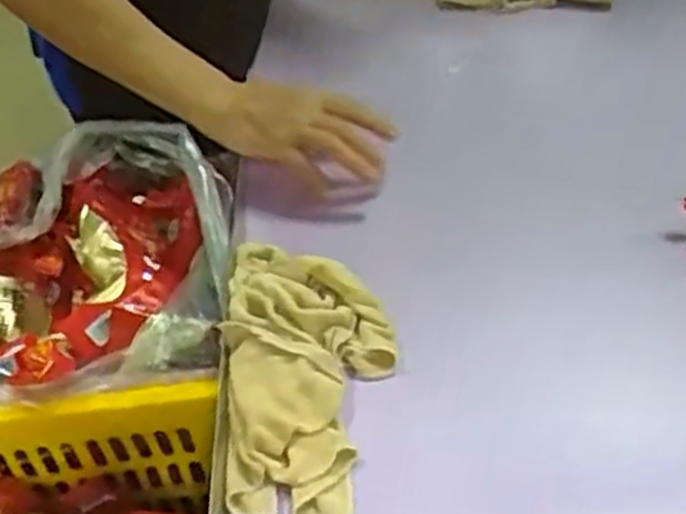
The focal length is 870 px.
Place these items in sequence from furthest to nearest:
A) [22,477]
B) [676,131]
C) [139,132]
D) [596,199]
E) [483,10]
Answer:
[596,199]
[676,131]
[483,10]
[139,132]
[22,477]

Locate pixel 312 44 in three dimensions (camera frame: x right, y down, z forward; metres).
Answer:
(-0.034, -0.244, 1.013)

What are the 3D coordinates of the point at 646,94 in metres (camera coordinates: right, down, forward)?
(0.403, -0.216, 1.151)

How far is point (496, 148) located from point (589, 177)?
160mm

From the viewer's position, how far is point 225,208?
2.489ft

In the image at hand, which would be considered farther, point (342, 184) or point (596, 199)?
point (596, 199)

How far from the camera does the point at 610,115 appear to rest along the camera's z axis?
118.1cm

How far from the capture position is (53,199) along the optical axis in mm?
754

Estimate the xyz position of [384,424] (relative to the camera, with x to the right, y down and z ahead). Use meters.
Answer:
(0.030, 0.119, 0.618)

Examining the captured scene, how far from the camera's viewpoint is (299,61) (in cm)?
104.9

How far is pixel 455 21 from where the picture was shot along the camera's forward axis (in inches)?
40.04

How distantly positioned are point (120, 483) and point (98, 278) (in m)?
0.17

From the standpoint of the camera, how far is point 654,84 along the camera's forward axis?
3.703 feet

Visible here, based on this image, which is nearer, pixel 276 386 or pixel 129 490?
pixel 276 386

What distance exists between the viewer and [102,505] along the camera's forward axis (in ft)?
2.35

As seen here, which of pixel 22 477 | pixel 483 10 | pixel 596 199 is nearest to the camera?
pixel 22 477

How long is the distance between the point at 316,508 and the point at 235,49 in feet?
1.57

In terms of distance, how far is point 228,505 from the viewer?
55.8 centimetres

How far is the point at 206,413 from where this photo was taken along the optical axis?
67.8 centimetres

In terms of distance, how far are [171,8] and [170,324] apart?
351mm

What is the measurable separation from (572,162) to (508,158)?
0.10 m

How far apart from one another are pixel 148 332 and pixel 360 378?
0.17 meters

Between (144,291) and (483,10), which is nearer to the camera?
(144,291)
